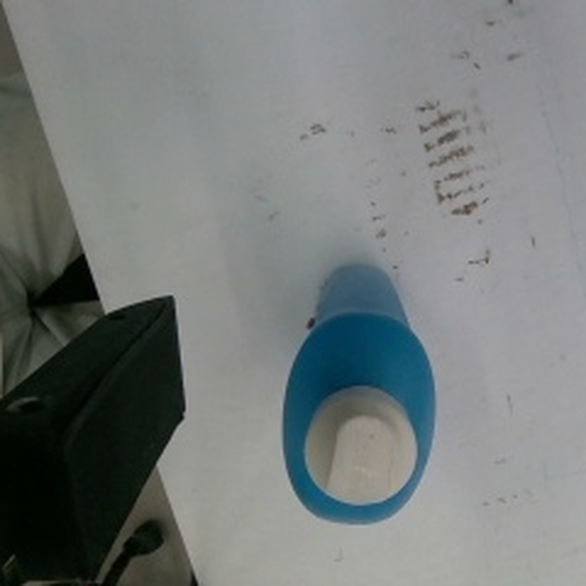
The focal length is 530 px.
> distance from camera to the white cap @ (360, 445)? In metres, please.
Approximately 0.144 m.
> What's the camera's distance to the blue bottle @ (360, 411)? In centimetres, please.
Approximately 14.4 cm.
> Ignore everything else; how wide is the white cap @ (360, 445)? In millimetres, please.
Approximately 31 mm.
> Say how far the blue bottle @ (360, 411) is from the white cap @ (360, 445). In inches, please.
Approximately 0.4 in.
